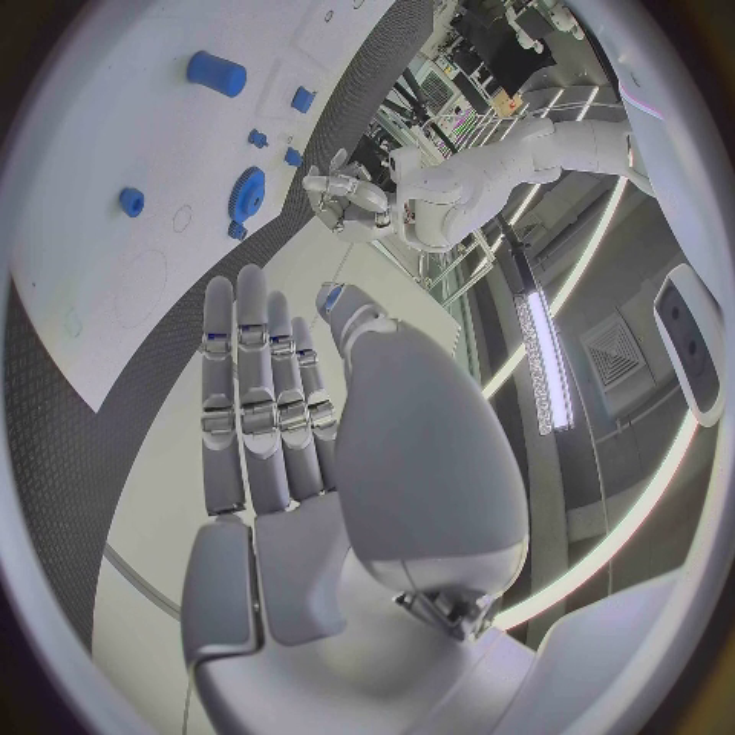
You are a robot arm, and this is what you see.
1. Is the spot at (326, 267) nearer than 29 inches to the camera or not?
No.
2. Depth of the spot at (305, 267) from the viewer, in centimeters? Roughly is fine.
122
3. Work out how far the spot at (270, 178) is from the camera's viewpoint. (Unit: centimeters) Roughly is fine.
24
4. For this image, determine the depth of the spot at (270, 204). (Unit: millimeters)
298
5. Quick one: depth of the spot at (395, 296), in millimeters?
1338
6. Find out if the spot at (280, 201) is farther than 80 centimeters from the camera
No.
